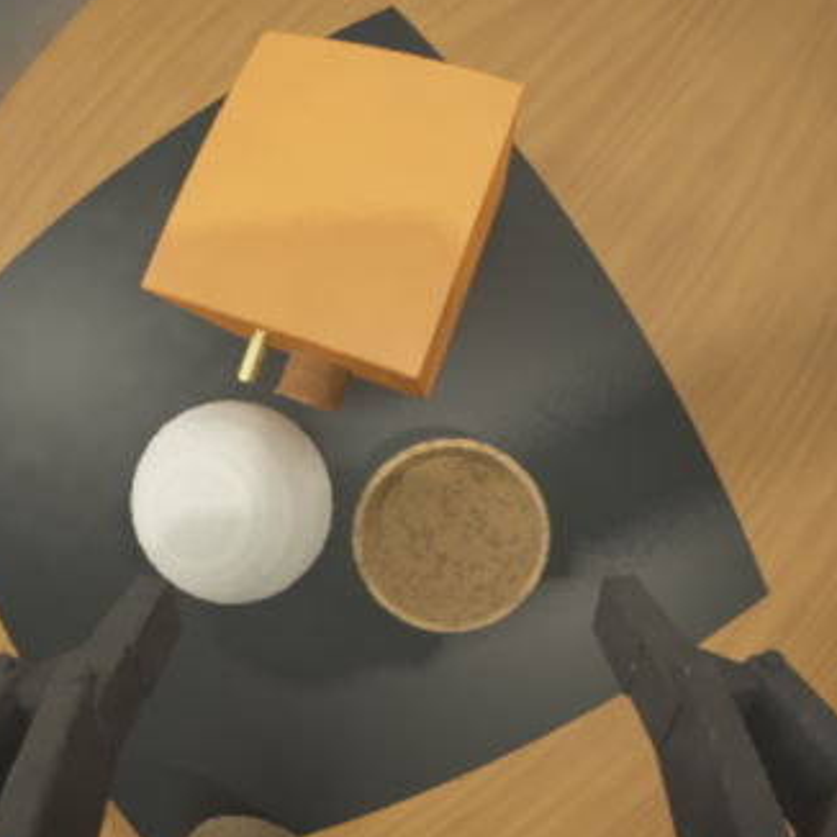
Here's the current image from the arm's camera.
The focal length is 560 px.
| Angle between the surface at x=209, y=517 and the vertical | 80 deg |
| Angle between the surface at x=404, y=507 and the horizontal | 0 deg |
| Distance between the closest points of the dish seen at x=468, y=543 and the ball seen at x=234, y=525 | 0.7 centimeters |
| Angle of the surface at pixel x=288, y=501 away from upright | 38 deg |
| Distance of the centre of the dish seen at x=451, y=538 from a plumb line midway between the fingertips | 1.6 centimeters |
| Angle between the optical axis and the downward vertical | 3 deg |
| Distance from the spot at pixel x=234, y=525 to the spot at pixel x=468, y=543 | 7.7 centimeters |
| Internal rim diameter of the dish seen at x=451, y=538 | 5.0 centimeters |
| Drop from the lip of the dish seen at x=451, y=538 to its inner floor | 2.1 centimeters |
